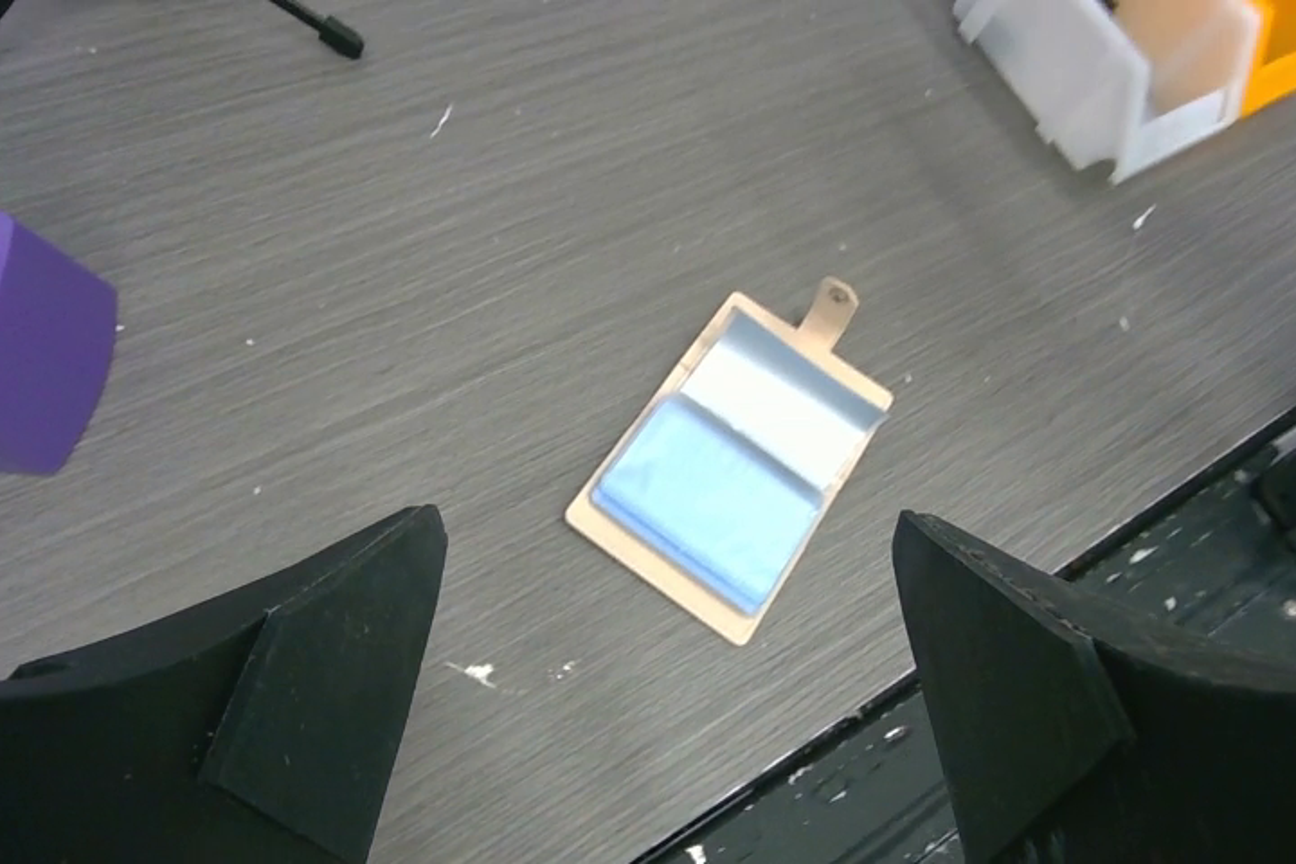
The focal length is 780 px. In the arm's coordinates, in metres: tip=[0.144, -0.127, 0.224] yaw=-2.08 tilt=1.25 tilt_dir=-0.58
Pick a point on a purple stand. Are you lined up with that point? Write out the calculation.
Purple stand: pixel (9, 391)
Going straight down, the gripper lands at: (572, 648)
Offset right in the image ≈ -0.223 m
Offset up in the image ≈ 0.087 m
Image right, in the arm's axes = (cos(yaw), sin(yaw)) = (cos(-2.08), sin(-2.08)) = (-0.487, -0.873)
Image up, in the arm's axes = (-sin(yaw), cos(yaw)) = (0.873, -0.487)
Move = offset right * image right + offset up * image up = -0.223 * (-0.487, -0.873) + 0.087 * (0.873, -0.487) = (0.185, 0.152) m
Goal = tip + move = (0.144, -0.127) + (0.185, 0.152) = (0.329, 0.025) m
Distance to move = sqrt(0.185^2 + 0.152^2) = 0.239 m
Lined up (within 0.02 m)? 0.239 >= 0.02, so no
